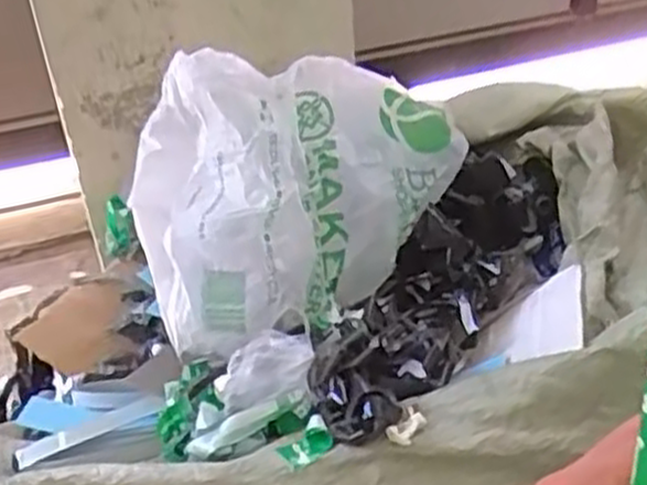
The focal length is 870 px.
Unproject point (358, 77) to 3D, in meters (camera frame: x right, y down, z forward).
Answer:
(0.033, -0.154, 0.814)

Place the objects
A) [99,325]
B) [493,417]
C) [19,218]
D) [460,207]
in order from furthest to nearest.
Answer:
[19,218], [99,325], [460,207], [493,417]

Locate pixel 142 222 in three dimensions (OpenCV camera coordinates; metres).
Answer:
(-0.160, -0.018, 0.772)

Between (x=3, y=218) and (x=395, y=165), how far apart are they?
148.0cm

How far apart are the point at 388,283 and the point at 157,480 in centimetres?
25.9

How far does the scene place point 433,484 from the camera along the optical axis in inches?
23.84

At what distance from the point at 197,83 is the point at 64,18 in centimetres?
28.1

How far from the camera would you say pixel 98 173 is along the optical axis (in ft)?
3.529

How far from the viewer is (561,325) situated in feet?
2.394

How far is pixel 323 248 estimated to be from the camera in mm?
760

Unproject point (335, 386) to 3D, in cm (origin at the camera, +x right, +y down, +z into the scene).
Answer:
(0.9, 10.8, 65.5)

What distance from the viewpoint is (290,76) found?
0.786 m

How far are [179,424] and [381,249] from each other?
226mm

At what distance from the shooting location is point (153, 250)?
0.760m

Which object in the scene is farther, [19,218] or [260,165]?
[19,218]

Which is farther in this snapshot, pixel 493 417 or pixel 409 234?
pixel 409 234

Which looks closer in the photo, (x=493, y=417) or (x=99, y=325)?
(x=493, y=417)

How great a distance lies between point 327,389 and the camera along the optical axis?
0.653m

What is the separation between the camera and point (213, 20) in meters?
0.949

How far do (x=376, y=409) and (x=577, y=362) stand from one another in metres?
0.144

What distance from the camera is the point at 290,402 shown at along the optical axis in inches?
26.38

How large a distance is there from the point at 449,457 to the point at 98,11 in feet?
1.983

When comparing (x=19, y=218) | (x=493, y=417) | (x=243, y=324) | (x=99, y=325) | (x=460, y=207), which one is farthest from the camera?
(x=19, y=218)
